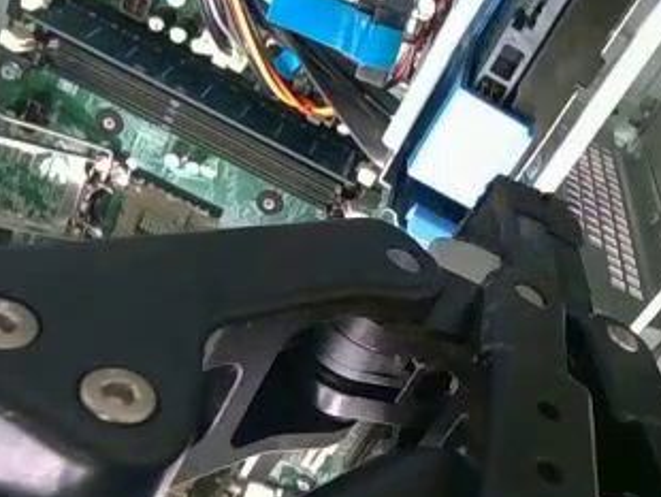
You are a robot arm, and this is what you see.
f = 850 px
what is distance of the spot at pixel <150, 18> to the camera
343 mm

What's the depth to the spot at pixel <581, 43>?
192 mm

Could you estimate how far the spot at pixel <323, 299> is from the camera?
99 mm

